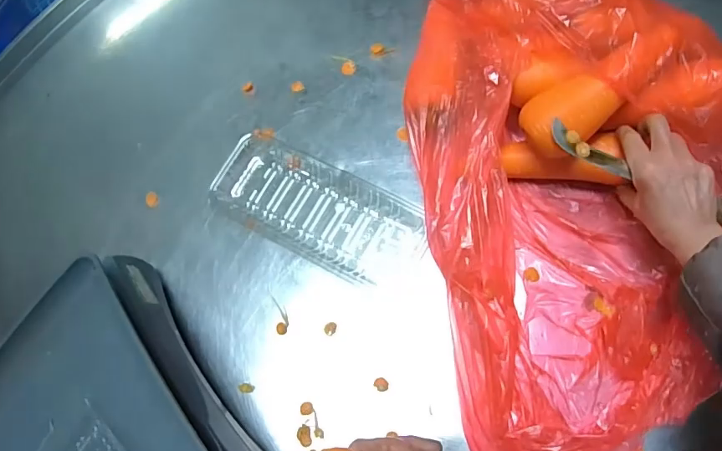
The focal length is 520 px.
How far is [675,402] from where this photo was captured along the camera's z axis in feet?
1.260

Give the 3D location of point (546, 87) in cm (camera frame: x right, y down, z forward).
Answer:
(16.6, -13.3, 44.4)

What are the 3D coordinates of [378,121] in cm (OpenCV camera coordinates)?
(1.7, -11.5, 56.1)

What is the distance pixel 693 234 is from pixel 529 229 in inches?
6.44

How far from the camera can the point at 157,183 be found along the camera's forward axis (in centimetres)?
57.8

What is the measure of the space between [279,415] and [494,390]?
0.210 m

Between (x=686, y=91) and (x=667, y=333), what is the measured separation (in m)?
0.233

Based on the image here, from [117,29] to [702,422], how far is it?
0.902m

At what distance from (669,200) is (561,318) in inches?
5.99

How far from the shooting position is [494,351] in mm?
416

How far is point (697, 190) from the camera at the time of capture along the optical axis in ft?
1.210

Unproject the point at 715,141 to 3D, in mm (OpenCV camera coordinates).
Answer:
(333, -99, 406)

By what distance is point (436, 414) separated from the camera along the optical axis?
44.7 centimetres

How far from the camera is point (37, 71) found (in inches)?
27.47

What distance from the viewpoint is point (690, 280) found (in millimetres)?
329

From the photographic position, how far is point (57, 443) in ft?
1.227

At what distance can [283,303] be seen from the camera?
509 millimetres
